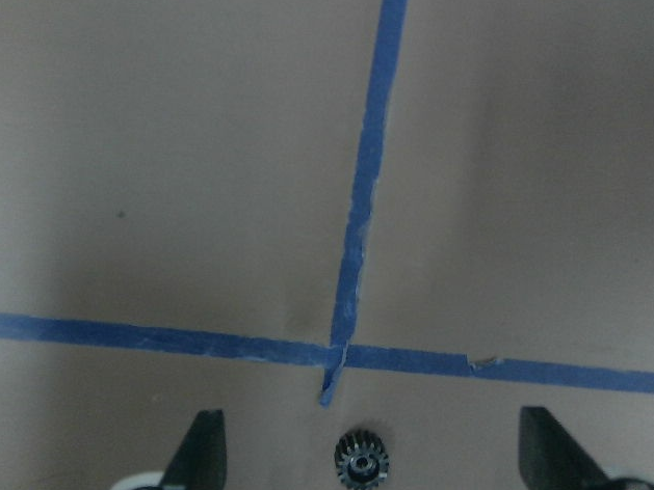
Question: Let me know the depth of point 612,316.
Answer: roughly 21.0 cm

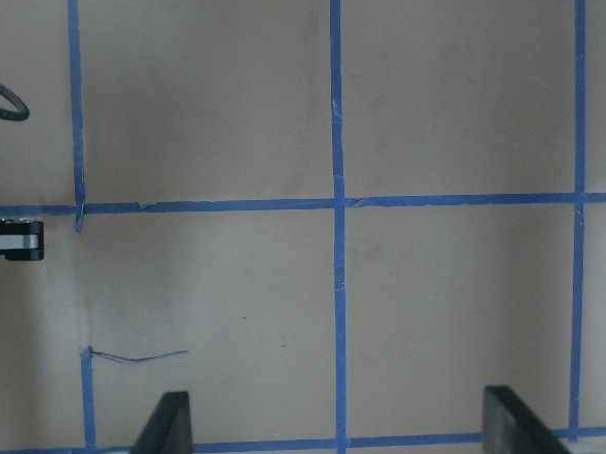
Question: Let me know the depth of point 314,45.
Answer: roughly 45.5 cm

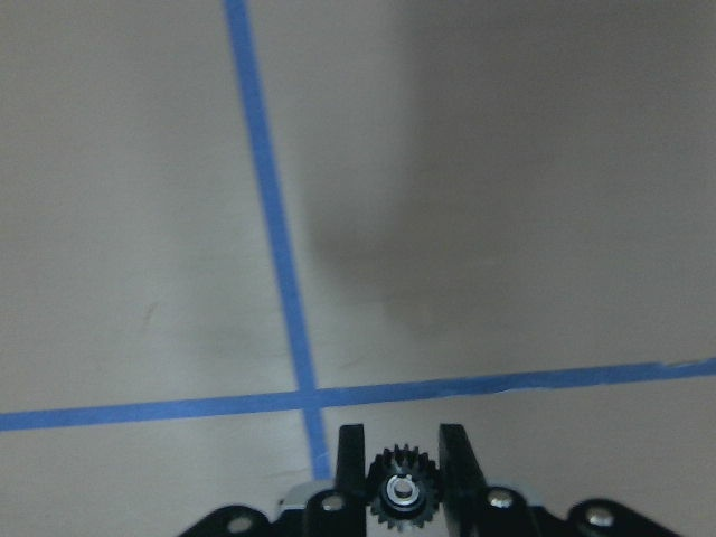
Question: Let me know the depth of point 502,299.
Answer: roughly 25.0 cm

